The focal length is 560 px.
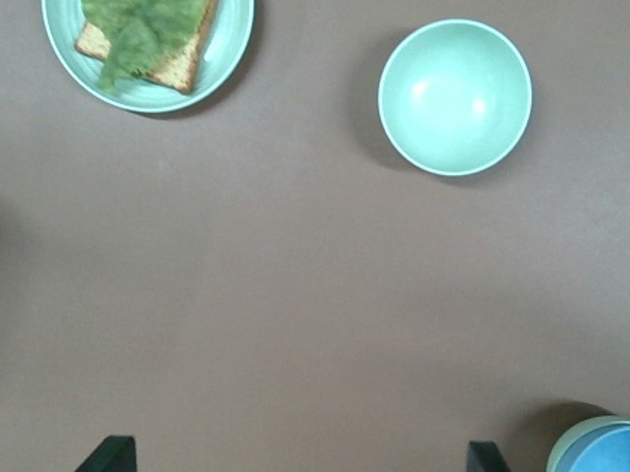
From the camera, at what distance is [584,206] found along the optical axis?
0.548m

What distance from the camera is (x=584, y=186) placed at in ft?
1.793

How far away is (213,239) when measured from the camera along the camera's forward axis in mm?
576

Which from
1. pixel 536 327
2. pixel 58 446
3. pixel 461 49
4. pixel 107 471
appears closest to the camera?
pixel 107 471

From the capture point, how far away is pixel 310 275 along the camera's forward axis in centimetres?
57.2

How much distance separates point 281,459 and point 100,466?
49.8 cm

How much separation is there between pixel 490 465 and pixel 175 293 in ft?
1.606

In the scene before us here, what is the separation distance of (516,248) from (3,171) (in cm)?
52.6

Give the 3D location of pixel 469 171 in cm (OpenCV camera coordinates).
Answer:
(13.8, -5.7, 49.8)

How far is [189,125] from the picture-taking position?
56.7 centimetres

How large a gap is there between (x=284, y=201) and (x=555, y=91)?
0.286 m

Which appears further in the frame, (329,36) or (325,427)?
(325,427)

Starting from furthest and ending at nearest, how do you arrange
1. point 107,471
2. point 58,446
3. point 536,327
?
point 58,446
point 536,327
point 107,471

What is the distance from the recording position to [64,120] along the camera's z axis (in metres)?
0.575

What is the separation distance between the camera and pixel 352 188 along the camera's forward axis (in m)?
0.562

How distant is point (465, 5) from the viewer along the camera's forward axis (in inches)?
21.22

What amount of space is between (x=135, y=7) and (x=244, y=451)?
0.453 meters

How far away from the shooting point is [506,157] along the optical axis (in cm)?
54.9

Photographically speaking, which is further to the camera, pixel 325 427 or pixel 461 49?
pixel 325 427

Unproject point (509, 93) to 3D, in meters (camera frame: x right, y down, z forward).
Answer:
(0.177, -0.130, 0.508)

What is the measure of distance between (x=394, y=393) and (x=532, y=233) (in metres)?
0.215

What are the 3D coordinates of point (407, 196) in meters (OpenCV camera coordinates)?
(0.093, -0.039, 0.559)

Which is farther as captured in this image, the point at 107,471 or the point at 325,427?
the point at 325,427
